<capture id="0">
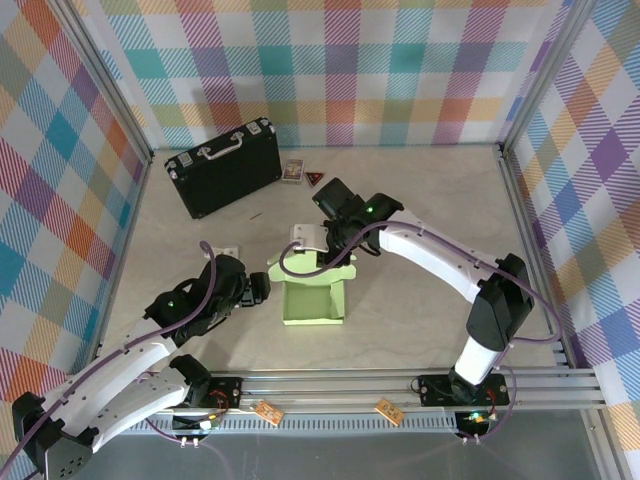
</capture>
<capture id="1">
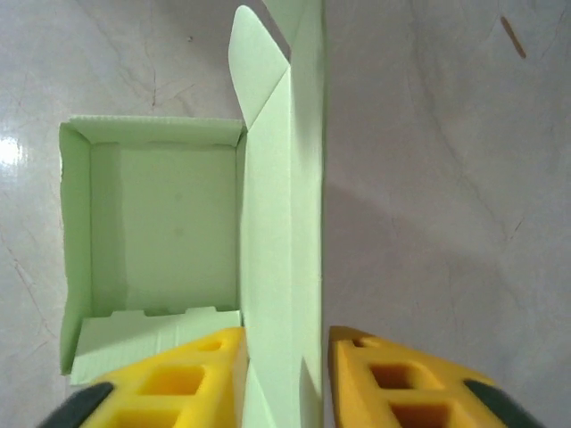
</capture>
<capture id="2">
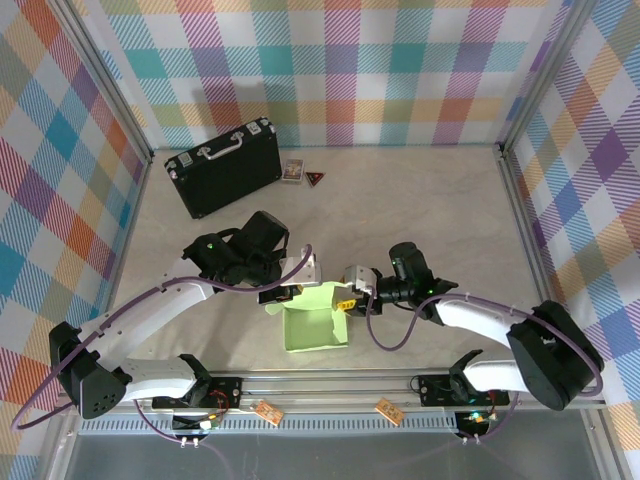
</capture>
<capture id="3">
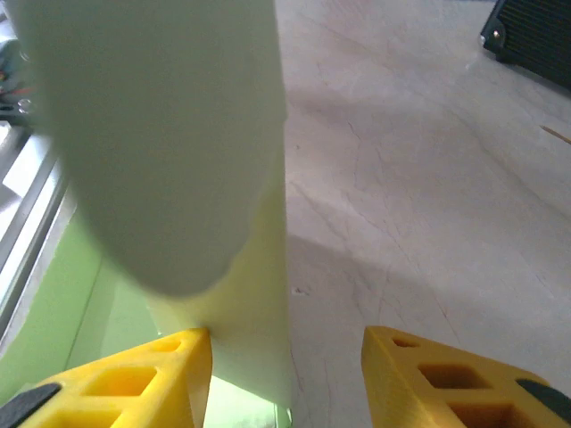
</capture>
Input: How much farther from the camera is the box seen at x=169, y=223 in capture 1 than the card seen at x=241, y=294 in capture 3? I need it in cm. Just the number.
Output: 14.6
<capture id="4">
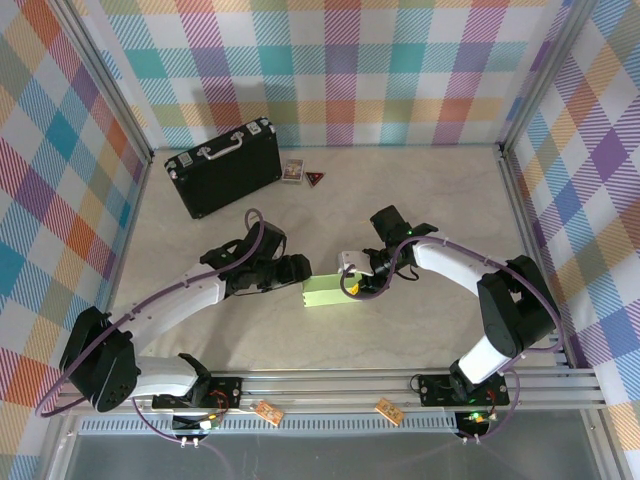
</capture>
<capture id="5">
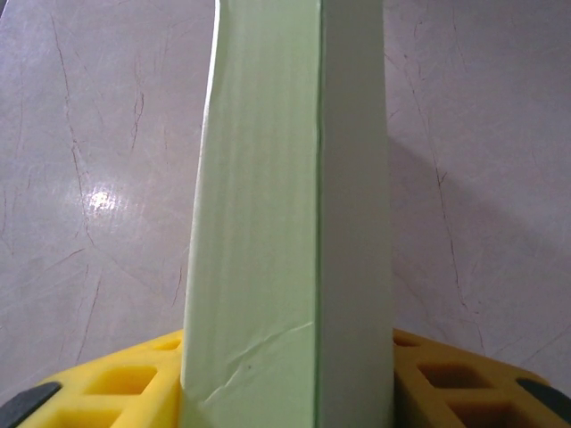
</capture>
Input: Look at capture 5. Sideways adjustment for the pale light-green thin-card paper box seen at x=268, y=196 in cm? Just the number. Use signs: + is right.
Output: -0.4
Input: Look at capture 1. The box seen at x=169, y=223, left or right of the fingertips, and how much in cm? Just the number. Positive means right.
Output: -8.1
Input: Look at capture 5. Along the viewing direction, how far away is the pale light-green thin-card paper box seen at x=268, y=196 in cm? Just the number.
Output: 6.6
